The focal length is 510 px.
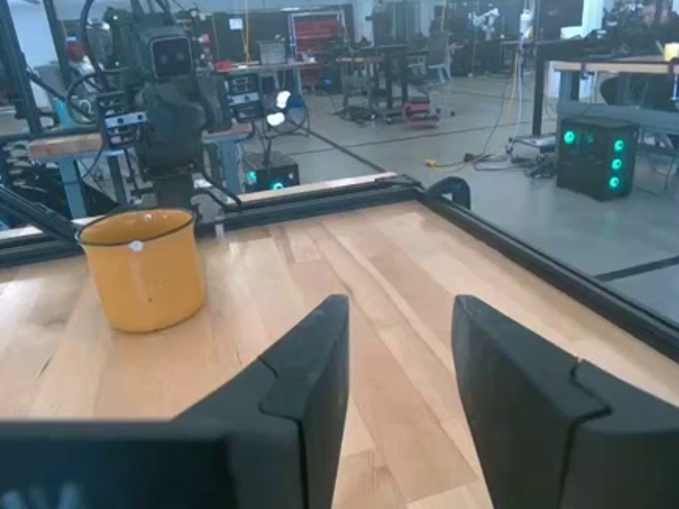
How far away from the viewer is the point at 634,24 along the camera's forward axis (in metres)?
3.452

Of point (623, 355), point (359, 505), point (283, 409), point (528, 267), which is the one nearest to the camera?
point (283, 409)

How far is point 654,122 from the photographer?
3.312 meters

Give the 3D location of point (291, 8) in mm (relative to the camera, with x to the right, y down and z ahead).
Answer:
(-439, -2236, 4587)

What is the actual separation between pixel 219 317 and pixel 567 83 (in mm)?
4124

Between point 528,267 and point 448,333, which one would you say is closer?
point 448,333

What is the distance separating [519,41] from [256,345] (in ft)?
16.286

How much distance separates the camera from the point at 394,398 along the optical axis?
0.373m

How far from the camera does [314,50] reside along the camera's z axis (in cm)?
479.5

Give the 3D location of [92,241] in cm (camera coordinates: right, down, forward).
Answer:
(-24.2, -1.3, 50.4)

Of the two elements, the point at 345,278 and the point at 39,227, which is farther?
the point at 39,227

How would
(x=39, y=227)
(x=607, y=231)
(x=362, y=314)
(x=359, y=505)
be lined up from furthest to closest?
(x=607, y=231) > (x=39, y=227) > (x=362, y=314) > (x=359, y=505)

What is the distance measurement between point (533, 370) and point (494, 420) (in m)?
0.018

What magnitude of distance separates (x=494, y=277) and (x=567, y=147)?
360.3 cm

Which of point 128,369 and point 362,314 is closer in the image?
point 128,369

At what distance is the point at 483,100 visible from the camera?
4.998 m

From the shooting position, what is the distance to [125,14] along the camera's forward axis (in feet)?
1.959

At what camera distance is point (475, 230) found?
0.655 metres

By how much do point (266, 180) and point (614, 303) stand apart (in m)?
2.872

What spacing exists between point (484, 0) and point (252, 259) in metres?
4.963

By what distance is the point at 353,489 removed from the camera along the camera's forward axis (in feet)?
0.983

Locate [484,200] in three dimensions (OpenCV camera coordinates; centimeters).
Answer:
(104.9, -38.9, 364.1)

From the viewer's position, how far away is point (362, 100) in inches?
197.99
